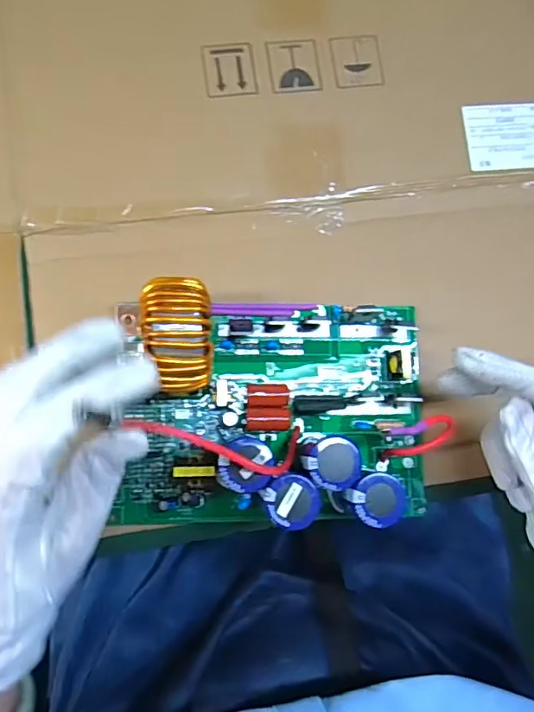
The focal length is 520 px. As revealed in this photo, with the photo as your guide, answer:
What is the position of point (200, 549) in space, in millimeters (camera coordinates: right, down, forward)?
(-52, 150, 405)

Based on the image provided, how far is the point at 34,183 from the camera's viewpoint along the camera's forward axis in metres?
0.352

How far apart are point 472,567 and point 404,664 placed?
4.20 inches

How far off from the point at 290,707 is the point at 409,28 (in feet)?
1.517

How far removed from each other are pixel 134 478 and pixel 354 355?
0.527 ft

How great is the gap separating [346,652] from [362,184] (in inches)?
13.12

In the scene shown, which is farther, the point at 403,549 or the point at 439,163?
the point at 403,549

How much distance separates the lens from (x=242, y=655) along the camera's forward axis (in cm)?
39.2

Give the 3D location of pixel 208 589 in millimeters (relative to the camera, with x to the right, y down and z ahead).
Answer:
(-45, 181, 404)

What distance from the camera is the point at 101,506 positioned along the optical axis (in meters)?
0.250

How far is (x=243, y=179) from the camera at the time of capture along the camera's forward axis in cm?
36.1

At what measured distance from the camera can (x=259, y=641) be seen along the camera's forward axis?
40.1 cm

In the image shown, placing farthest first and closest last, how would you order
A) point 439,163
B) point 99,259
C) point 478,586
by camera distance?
point 478,586 > point 439,163 > point 99,259

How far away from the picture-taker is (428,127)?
377 mm

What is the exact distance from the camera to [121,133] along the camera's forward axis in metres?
0.358

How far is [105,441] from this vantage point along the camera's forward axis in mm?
250

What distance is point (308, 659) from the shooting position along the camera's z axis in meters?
0.377

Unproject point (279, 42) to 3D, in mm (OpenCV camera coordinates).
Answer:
(9, -225, 375)

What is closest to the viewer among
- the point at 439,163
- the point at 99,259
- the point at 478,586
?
the point at 99,259

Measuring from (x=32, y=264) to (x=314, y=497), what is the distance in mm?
234

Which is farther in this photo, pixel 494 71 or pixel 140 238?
pixel 494 71

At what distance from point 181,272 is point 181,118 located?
11.0cm

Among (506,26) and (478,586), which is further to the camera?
(478,586)
